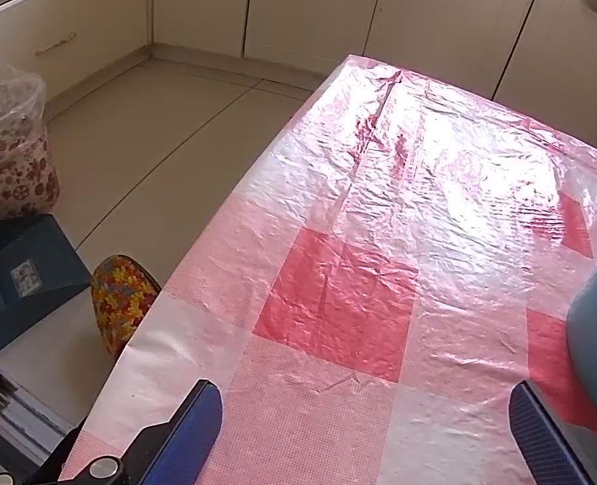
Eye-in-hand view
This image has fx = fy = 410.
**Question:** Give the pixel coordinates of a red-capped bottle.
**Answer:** There isn't a red-capped bottle in this view.

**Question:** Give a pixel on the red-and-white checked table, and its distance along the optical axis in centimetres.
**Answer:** 339,308, 15 cm

